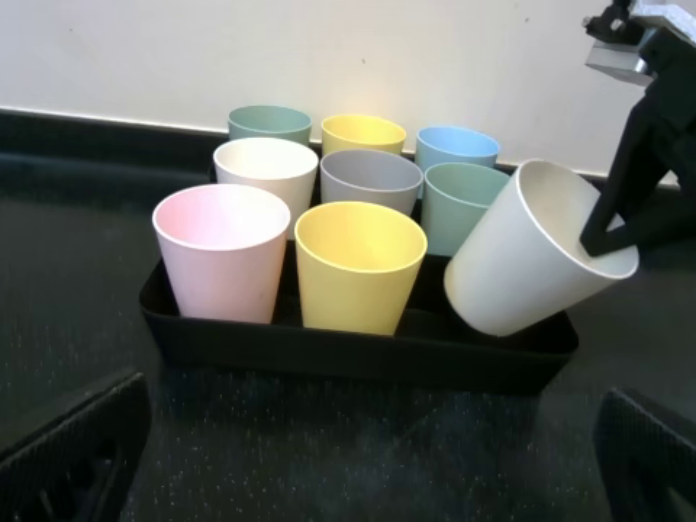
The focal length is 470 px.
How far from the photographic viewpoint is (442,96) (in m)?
0.479

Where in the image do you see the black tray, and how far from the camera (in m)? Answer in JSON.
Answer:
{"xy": [358, 357], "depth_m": 0.282}

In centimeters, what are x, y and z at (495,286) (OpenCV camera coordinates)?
(7.7, 1.3, 24.5)

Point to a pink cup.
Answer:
(221,250)

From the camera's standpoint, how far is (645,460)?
7.7cm

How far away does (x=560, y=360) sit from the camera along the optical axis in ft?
0.915

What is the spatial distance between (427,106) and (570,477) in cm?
36.3

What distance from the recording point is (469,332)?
0.346 m

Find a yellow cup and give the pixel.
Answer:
[358,264]

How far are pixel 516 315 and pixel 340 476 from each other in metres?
0.127

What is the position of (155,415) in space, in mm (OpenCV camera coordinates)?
(-108, 87, 263)

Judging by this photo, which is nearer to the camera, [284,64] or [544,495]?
[544,495]

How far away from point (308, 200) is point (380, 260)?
0.274 ft

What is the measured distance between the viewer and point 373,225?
1.005ft

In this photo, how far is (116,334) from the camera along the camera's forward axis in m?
0.310

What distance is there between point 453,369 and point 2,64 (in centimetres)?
52.7

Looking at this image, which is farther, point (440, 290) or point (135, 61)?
point (135, 61)

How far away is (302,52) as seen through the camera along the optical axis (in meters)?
0.461

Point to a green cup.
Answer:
(463, 196)

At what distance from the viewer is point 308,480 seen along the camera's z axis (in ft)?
0.790

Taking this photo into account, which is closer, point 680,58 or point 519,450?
point 680,58
